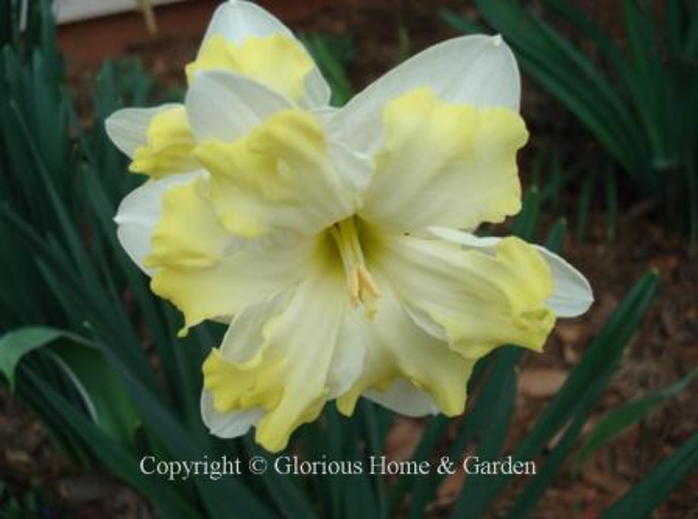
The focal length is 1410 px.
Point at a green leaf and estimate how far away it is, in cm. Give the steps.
Position in the image: (577, 391)
Edge pixels: (477, 516), (655, 276)
Apparent size = √((655 − 477)² + (516 − 276)²) = 299 px
Physical size ≈ 7.5 cm
Distance = focal length × physical size ÷ apparent size = 1410 × 7.5 ÷ 299 = 35.4 cm
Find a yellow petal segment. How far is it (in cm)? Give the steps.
Position in the image: (282, 360)
Edge pixels: (234, 412), (340, 271)
Apparent size = √((340 − 234)² + (412 − 271)²) = 176 px
Physical size ≈ 3.4 cm
Distance = focal length × physical size ÷ apparent size = 1410 × 3.4 ÷ 176 = 27.2 cm
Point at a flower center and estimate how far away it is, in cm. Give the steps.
Position in the image: (356, 267)
Edge pixels: (341, 222), (370, 317)
Apparent size = √((370 − 341)² + (317 − 222)²) = 99 px
Physical size ≈ 1.9 cm
Distance = focal length × physical size ÷ apparent size = 1410 × 1.9 ÷ 99 = 27.1 cm
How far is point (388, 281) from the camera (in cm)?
28.3
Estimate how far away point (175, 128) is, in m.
0.27
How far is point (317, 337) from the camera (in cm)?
27.4
